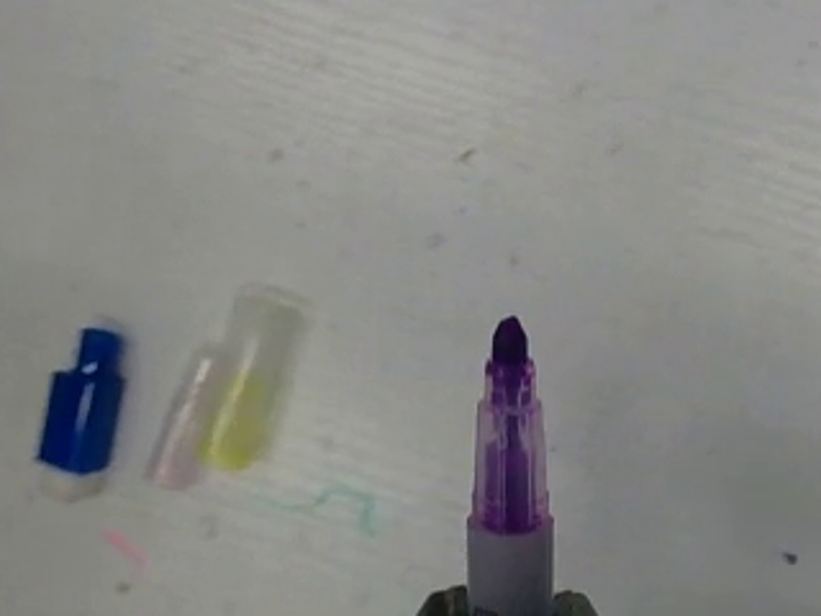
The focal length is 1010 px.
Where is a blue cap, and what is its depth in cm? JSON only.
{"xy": [85, 393], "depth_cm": 22.9}
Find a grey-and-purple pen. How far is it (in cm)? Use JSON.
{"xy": [509, 530], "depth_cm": 12.3}
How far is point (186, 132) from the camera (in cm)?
22.7
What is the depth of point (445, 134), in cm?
21.4
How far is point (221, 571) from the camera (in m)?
0.240
